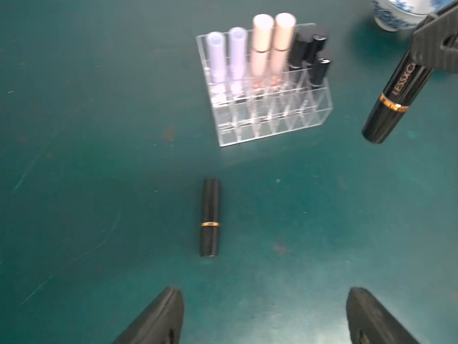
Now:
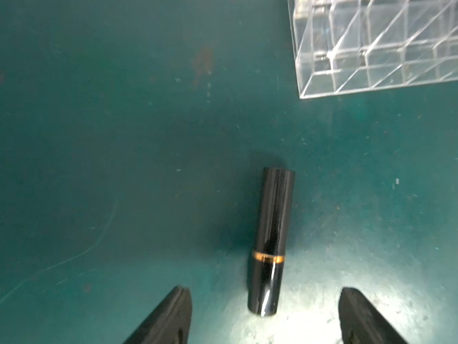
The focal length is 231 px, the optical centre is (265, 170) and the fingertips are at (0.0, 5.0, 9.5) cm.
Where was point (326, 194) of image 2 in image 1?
[241, 193]
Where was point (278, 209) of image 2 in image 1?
[213, 198]
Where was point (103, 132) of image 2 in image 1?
[111, 176]
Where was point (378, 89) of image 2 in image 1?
[261, 137]
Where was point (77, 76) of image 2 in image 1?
[96, 149]
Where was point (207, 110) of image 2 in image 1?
[172, 158]
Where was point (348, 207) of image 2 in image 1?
[254, 197]
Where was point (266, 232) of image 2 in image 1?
[208, 211]
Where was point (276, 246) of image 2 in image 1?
[213, 216]
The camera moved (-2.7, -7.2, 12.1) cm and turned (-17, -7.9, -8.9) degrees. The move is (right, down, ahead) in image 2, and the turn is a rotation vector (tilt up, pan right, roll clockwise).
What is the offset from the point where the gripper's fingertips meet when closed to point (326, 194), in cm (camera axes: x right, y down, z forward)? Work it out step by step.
In image 1: (241, 193)
Lens distortion: small
With the camera's turn undone = (241, 193) rotated by (17, 7.9, 8.9) degrees = (275, 122)
Disparity in y = 122 - 194 = -72 px
Pixels from centre = 122 - 170 = -48 px
Depth = (focal length · move down - pixels from centre · move ahead) / disparity = (231 · (-7.2) - (-48) · 12.1) / (-72) = (-1663.2 - (-580.8)) / (-72) = -1082.4 / (-72) = 15.0 cm
Right of the camera = (x - centre x) · depth / focal length = (326 - 265) · 15.0 / 231 = 4.0 cm
Down from the camera = (y - centre y) · depth / focal length = (194 - 170) · 15.0 / 231 = 1.6 cm
From the fingertips = (right, down, depth) - fingertips = (4.0, 1.6, 15.0) - (0.0, 5.0, 9.5) = (4.0, -3.4, 5.5) cm
Is that point where the fingertips would close? no
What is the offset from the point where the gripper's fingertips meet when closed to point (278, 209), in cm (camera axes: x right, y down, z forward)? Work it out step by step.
In image 1: (213, 198)
Lens distortion: small
With the camera's turn undone = (213, 198) rotated by (17, 7.9, 8.9) degrees = (247, 123)
Disparity in y = 123 - 209 = -86 px
Pixels from centre = 123 - 170 = -47 px
Depth = (focal length · move down - pixels from centre · move ahead) / disparity = (231 · (-7.2) - (-47) · 12.1) / (-86) = (-1663.2 - (-568.7)) / (-86) = -1094.5 / (-86) = 12.7 cm
Right of the camera = (x - centre x) · depth / focal length = (278 - 265) · 12.7 / 231 = 0.7 cm
Down from the camera = (y - centre y) · depth / focal length = (209 - 170) · 12.7 / 231 = 2.1 cm
From the fingertips = (right, down, depth) - fingertips = (0.7, 2.1, 12.7) - (0.0, 5.0, 9.5) = (0.7, -2.9, 3.2) cm
Is that point where the fingertips would close? no
